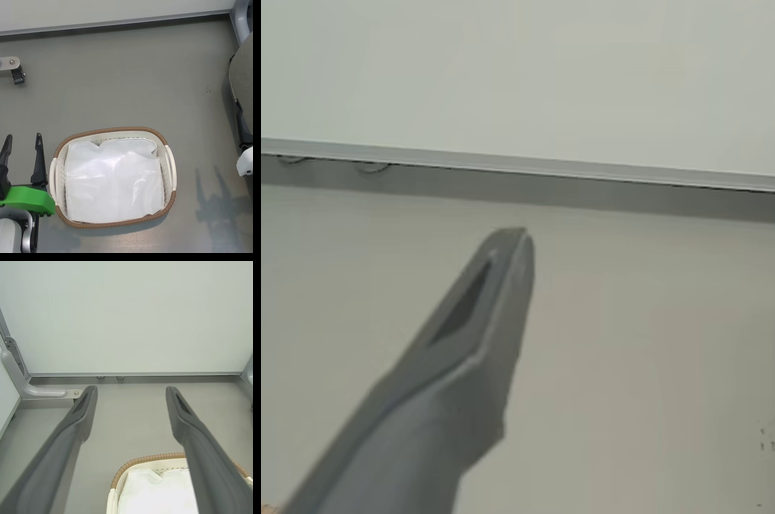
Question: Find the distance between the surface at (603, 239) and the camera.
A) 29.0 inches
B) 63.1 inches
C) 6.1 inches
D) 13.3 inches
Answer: A)

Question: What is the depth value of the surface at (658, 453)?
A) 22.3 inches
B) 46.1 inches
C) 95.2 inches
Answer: A)

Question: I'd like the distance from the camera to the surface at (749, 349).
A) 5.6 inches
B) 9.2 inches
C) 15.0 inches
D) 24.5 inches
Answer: D)

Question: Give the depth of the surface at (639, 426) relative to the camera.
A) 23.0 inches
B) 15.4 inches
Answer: A)

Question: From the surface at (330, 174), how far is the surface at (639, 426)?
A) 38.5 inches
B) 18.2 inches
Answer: B)

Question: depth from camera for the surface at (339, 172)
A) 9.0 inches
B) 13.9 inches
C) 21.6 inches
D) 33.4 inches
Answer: D)

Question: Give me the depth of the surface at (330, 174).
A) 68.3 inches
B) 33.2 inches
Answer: B)

